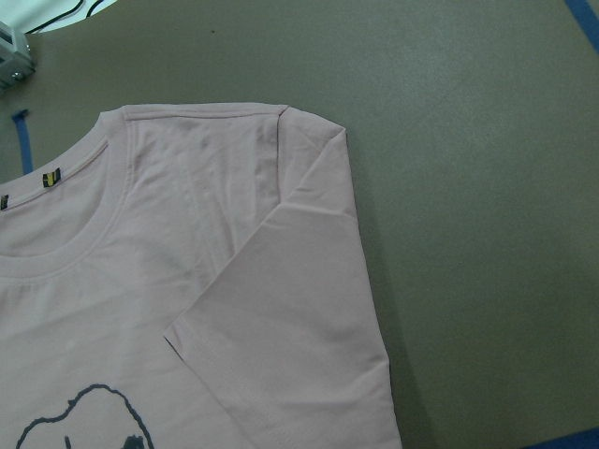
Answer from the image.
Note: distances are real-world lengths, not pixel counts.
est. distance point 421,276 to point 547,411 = 8.9 cm.
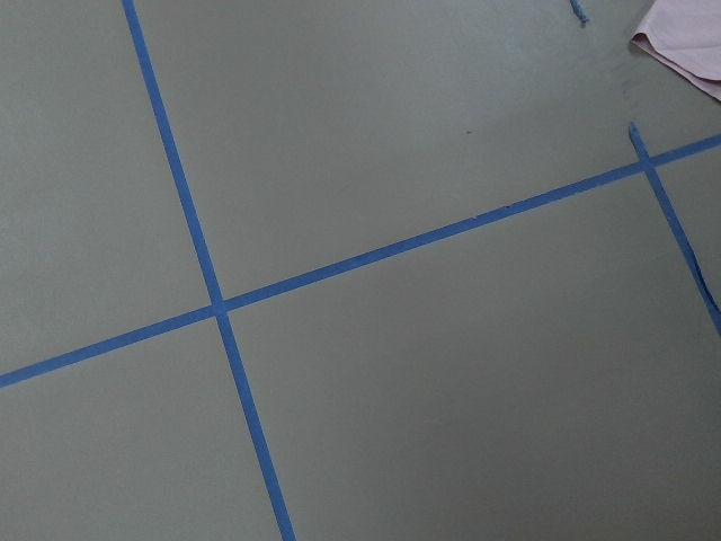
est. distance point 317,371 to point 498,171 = 23.9 cm.
